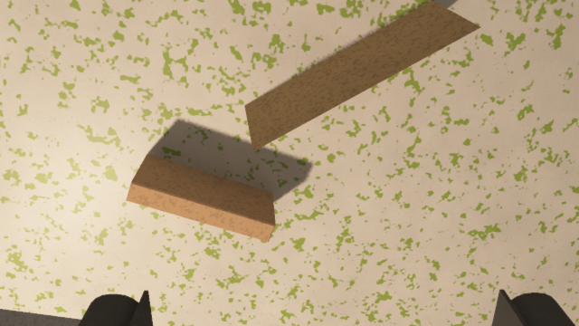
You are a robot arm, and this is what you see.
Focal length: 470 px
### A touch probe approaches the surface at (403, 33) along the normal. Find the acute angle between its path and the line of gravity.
Around 80°.

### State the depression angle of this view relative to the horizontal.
Around 67°.

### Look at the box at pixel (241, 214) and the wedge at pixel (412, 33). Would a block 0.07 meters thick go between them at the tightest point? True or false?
False.

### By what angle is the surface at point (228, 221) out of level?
Around 0°.

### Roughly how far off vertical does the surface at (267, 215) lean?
Around 0°.

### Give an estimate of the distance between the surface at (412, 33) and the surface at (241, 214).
Around 0.15 meters.

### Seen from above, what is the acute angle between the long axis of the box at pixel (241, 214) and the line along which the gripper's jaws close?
Around 21°.

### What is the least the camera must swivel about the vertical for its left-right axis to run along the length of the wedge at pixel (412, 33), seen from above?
Around 29°.

